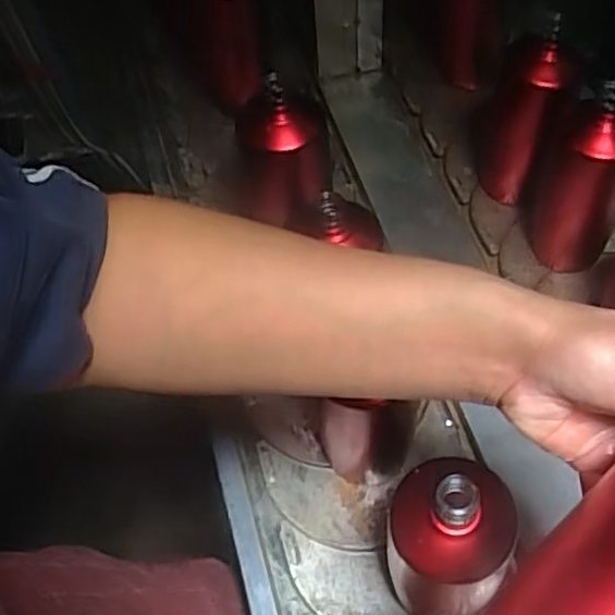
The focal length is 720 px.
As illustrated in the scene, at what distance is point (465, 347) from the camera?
29.8cm

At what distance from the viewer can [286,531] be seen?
1.973ft

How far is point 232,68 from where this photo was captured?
81.6 cm

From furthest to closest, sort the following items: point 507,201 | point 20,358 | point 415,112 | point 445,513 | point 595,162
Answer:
point 415,112 → point 507,201 → point 595,162 → point 445,513 → point 20,358

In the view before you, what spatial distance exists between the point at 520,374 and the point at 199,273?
0.141 metres

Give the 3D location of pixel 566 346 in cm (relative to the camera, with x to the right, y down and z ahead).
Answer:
(10.1, 1.5, 27.0)

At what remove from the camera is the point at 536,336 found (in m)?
0.279

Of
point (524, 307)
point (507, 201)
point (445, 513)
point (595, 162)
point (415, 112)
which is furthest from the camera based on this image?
point (415, 112)

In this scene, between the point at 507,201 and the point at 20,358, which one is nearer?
the point at 20,358

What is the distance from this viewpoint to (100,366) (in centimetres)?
33.2

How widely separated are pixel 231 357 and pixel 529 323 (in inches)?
5.06

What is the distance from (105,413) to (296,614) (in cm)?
59.6

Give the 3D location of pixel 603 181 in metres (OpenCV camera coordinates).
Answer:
(0.263, -0.112, 0.615)

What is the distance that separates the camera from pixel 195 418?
1083mm

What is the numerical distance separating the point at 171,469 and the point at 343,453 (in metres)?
0.547

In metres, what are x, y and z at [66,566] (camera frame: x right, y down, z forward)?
(-0.142, 0.154, 0.444)

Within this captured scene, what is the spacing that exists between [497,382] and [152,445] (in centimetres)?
87.1

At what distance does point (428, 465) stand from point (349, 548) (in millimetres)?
177

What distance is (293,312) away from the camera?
1.003ft

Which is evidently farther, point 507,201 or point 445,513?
point 507,201

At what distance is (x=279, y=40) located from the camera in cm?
84.9

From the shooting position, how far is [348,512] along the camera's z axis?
2.013 feet

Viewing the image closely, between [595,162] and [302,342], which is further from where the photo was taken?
[595,162]
